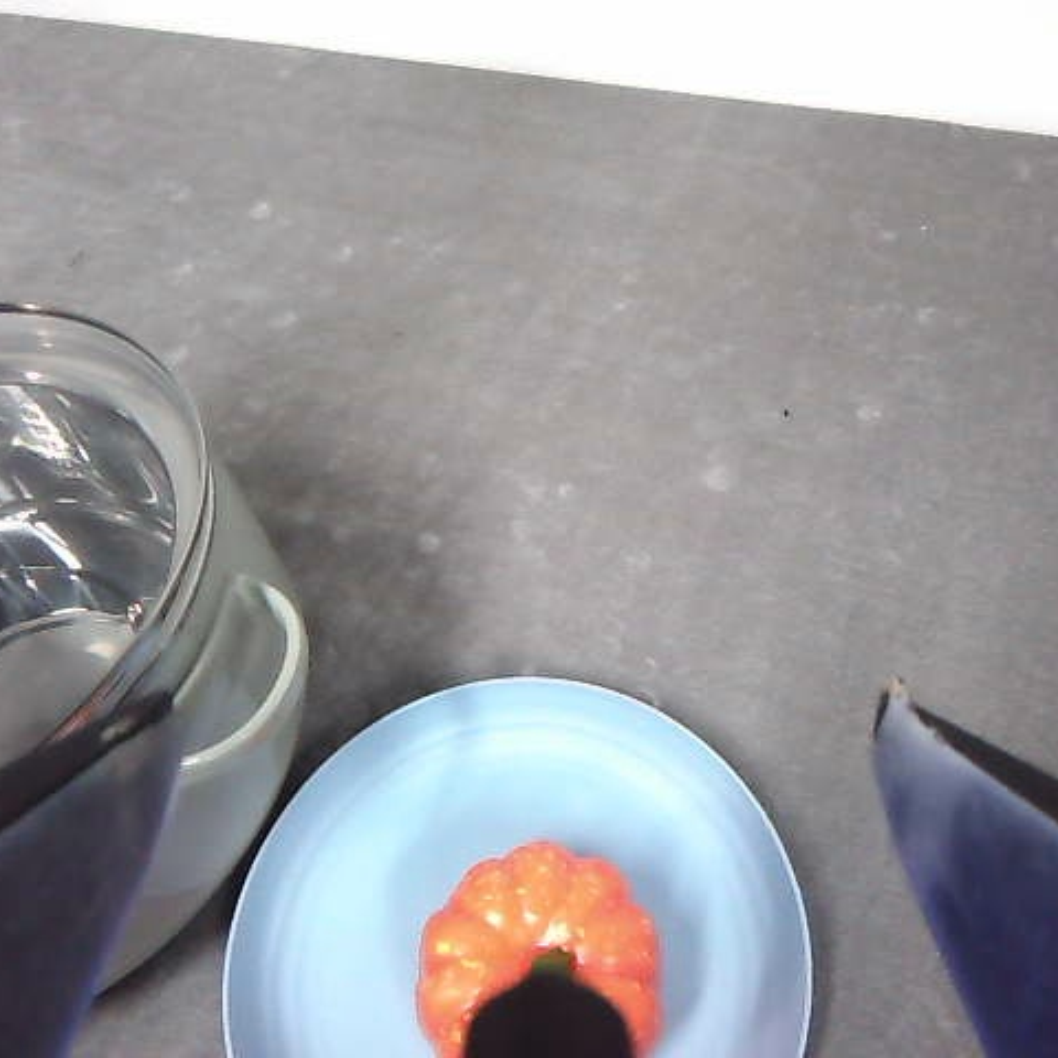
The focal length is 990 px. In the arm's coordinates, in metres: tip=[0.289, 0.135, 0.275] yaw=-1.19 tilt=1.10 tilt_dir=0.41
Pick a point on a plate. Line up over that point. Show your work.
Plate: pixel (362, 884)
Where the gripper would land: below the picture
Gap right in the picture ≈ -0.074 m
Gap up in the picture ≈ 0.079 m
Picture right, in the arm's axes = (cos(yaw), sin(yaw)) = (cos(-1.19), sin(-1.19)) = (0.372, -0.928)
Picture up, in the arm's axes = (-sin(yaw), cos(yaw)) = (0.928, 0.372)
Move = gap right × picture right + gap up × picture up = -0.074 × (0.372, -0.928) + 0.079 × (0.928, 0.372) = (0.046, 0.098) m
Target = tip + move = (0.289, 0.135) + (0.046, 0.098) = (0.335, 0.233) m
Distance to move = √(0.046² + 0.098²) = 0.108 m
Lined up before the move (within 0.02 m)? 0.108 ≥ 0.02, so no
